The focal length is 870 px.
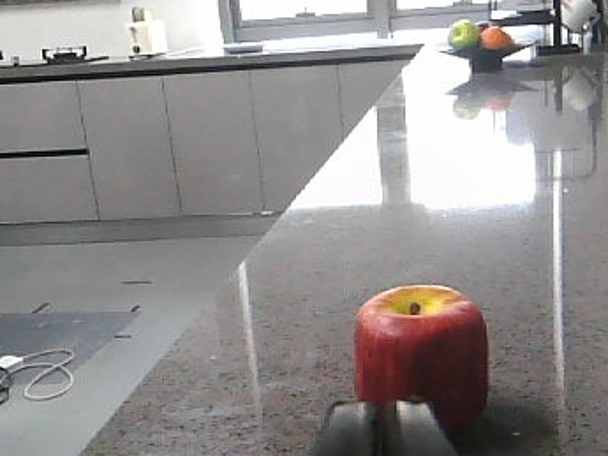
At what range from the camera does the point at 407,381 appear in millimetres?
381

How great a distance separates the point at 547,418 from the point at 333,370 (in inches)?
5.25

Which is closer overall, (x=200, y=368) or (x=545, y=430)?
(x=545, y=430)

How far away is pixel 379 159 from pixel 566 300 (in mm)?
621

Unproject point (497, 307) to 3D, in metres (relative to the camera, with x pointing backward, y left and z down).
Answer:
(-0.573, -0.130, 0.053)

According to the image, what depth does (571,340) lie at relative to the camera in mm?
504

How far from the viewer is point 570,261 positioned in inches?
25.66

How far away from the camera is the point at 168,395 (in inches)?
19.44

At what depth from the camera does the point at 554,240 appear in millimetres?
714

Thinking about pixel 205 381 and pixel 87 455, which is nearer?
pixel 87 455

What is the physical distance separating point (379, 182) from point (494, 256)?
345 millimetres

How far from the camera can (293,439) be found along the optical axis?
426 millimetres

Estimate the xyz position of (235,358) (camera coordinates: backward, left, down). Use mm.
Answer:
(-535, 42, 80)

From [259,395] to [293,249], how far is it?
29.6 cm

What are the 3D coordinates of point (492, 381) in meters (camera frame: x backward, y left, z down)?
(-0.464, -0.102, 0.084)

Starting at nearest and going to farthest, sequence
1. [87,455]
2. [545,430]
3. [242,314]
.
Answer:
[545,430], [87,455], [242,314]

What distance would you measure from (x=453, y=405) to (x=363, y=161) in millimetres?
802

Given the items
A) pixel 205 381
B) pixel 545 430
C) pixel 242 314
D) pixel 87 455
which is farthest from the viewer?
pixel 242 314

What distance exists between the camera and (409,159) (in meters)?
1.151

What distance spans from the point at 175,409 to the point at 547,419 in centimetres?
19.7

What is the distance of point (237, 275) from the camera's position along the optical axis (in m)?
0.707

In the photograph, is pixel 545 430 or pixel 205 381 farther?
pixel 205 381

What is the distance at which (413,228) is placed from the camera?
0.798 metres
